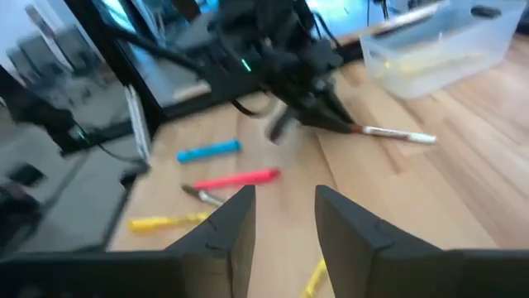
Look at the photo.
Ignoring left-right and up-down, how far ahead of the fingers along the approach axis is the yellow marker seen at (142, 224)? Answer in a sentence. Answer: Along the tool axis, the yellow marker seen at (142, 224) sits beyond the tool tip by 223 mm.
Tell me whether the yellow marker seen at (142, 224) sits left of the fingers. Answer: Yes.
